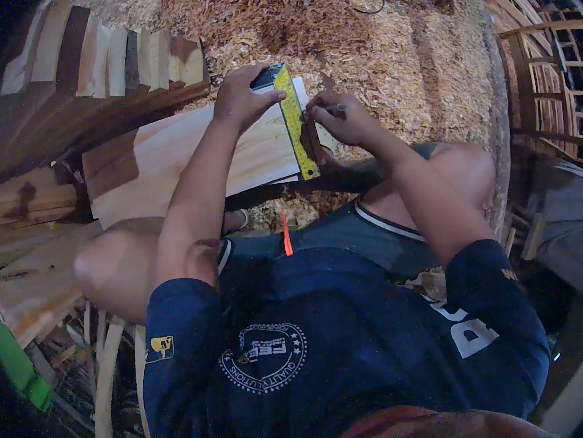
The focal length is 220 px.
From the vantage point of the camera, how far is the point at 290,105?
41.2 centimetres

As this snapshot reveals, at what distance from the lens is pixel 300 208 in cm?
64.8

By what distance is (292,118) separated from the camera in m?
0.420

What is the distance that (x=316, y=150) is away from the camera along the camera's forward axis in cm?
44.8

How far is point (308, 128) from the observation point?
43.0cm

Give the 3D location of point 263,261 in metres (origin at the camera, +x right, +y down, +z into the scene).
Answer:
(-0.046, 0.070, 0.366)

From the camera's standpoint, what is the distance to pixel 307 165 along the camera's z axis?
0.453 meters

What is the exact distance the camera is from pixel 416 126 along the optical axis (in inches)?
24.11

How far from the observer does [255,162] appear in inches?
17.55

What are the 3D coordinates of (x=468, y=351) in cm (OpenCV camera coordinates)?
(14.9, 11.8, 12.1)

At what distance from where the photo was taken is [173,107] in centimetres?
56.3
